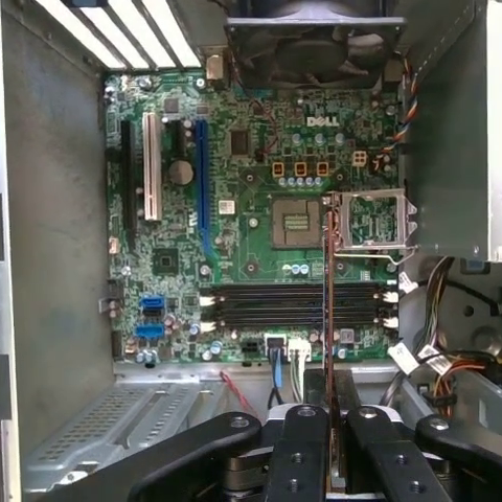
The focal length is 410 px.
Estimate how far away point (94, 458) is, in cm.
23.7
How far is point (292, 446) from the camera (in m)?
0.094
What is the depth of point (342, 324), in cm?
34.7
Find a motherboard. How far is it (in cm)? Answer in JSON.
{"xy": [225, 173], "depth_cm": 34.5}
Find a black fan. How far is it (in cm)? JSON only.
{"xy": [315, 46], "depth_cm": 23.3}
